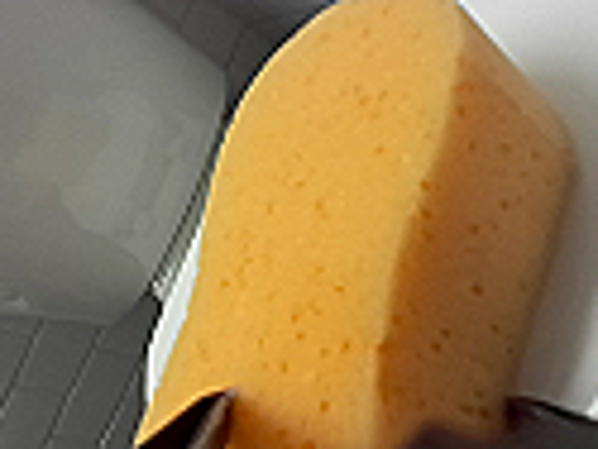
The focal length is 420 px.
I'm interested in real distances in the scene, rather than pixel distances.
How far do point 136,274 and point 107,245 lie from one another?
0.03m

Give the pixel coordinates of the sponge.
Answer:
[365, 217]

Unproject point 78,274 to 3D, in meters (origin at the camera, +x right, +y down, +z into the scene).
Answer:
(-0.184, 0.042, 0.349)

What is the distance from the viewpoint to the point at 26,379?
612 millimetres

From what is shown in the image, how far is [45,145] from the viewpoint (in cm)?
32.6

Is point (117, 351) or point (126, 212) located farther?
point (117, 351)

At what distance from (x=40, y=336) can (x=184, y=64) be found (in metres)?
0.48

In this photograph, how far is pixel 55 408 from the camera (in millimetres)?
647

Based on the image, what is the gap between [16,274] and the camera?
13.19 inches

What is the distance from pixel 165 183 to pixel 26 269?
5.09 inches

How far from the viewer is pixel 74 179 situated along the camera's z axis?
338 millimetres

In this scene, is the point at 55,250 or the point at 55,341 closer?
the point at 55,250

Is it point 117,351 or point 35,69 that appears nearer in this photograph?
point 35,69

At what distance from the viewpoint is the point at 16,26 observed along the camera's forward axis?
12.17 inches

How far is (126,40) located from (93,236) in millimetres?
164

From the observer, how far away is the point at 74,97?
1.088 feet

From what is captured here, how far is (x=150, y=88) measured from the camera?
35.6cm

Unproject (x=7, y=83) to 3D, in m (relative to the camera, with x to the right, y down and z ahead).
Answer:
(-0.217, -0.105, 0.310)
